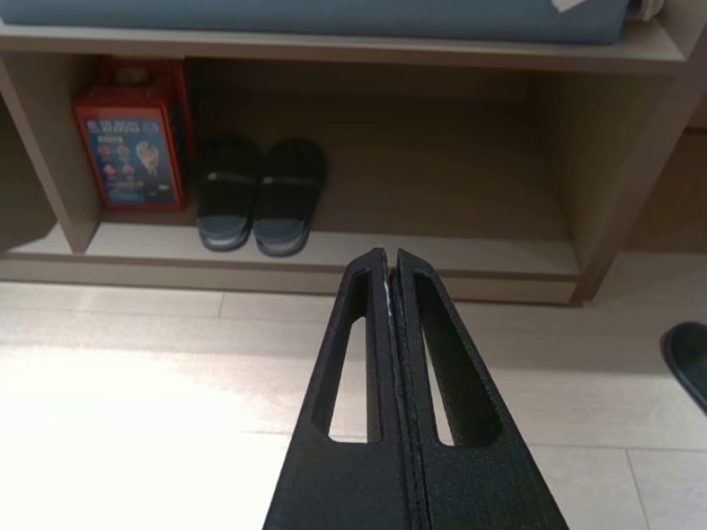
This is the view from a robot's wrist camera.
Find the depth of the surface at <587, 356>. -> ~0.90 metres
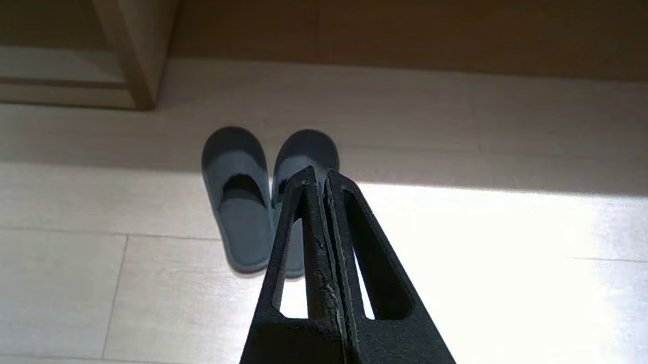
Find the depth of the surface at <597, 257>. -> ~0.76 metres
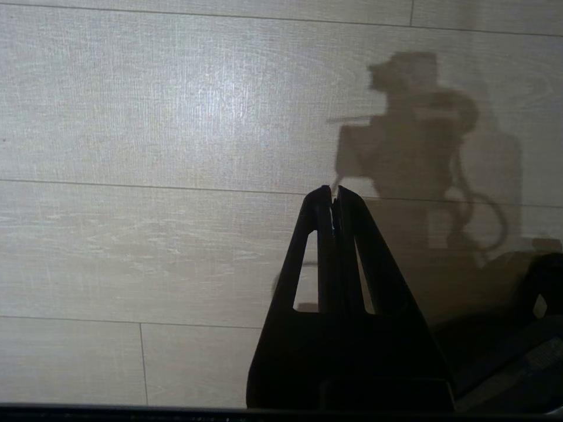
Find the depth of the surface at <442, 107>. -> ~0.44 metres
